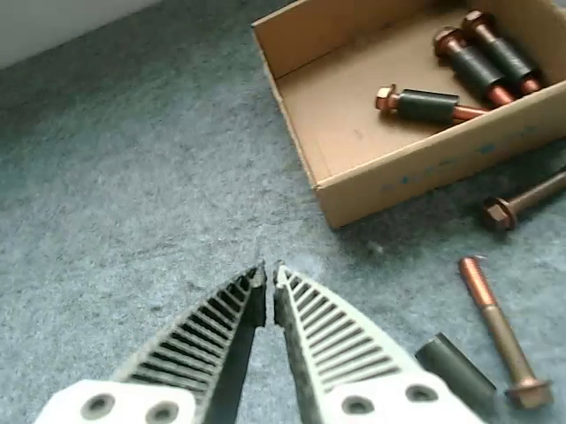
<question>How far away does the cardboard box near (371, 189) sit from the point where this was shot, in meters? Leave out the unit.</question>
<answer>0.212</answer>
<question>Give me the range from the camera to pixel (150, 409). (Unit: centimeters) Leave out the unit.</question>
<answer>7.3</answer>
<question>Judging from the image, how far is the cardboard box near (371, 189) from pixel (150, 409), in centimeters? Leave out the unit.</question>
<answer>16.3</answer>
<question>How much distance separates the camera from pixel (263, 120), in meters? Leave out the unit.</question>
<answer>0.305</answer>
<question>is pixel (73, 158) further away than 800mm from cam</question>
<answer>No.</answer>
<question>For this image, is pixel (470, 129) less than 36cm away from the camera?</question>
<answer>Yes.</answer>
